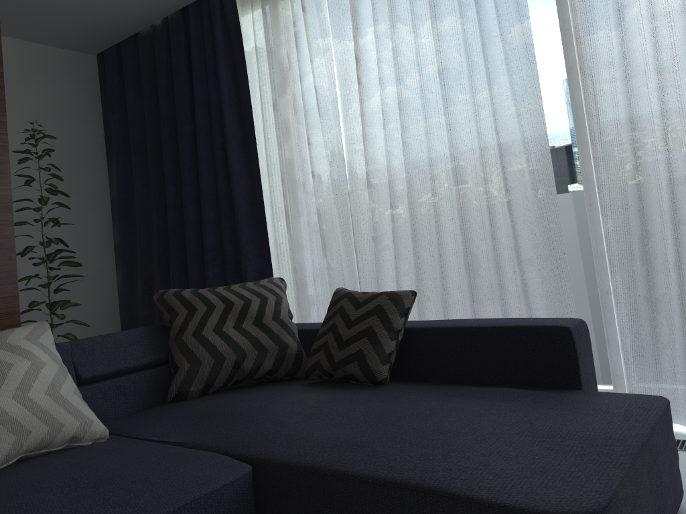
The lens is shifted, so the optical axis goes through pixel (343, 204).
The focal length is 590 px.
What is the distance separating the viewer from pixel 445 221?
2.90 m

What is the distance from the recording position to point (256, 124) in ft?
12.1

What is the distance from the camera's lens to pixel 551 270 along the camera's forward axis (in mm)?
2586

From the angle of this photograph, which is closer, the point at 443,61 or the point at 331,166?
the point at 443,61

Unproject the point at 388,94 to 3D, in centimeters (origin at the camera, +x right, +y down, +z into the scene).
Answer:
(24, -58, 310)

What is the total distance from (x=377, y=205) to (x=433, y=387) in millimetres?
1249

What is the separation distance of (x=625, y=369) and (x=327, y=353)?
1.27 meters

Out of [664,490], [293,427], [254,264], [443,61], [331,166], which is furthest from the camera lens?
[254,264]

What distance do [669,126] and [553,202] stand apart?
1.77 ft

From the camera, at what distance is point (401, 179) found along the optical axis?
10.1ft

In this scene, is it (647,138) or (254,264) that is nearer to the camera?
(647,138)

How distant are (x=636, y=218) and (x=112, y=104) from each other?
3.67m

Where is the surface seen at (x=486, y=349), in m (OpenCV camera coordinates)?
(0.50, 0.51, 2.07)

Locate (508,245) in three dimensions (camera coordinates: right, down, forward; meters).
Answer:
(0.76, 0.19, 2.72)

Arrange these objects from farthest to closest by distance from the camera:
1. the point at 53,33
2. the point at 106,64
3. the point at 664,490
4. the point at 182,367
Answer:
the point at 106,64 → the point at 53,33 → the point at 182,367 → the point at 664,490

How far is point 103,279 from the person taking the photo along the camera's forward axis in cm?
439

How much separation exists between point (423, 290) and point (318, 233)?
0.76 meters

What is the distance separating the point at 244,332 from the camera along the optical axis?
241cm

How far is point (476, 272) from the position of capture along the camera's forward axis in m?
2.77

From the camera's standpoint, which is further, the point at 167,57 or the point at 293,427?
the point at 167,57

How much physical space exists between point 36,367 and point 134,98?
9.41 ft

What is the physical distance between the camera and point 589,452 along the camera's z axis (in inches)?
53.3

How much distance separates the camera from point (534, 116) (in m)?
2.63
